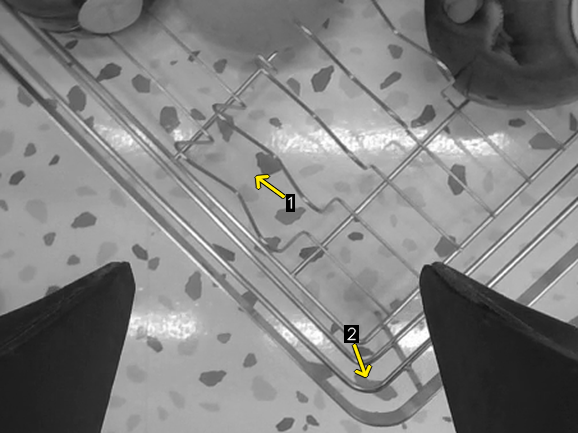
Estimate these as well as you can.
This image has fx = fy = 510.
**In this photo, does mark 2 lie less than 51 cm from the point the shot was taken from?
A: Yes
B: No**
A

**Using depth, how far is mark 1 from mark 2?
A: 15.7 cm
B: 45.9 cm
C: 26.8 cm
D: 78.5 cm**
A

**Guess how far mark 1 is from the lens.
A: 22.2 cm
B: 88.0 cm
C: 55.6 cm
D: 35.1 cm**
D

